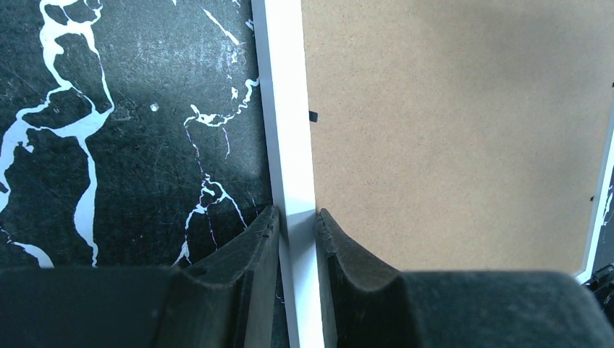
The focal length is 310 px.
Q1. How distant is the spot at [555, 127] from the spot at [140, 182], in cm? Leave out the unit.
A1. 29.4

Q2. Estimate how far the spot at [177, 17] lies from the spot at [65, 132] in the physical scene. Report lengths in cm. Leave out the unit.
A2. 5.7

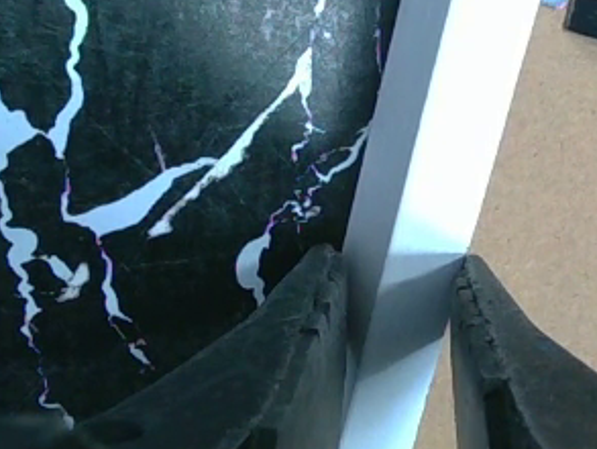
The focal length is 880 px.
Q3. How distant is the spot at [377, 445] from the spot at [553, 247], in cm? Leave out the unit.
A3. 4.8

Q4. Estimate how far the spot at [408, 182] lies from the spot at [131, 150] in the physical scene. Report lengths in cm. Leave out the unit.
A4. 4.1

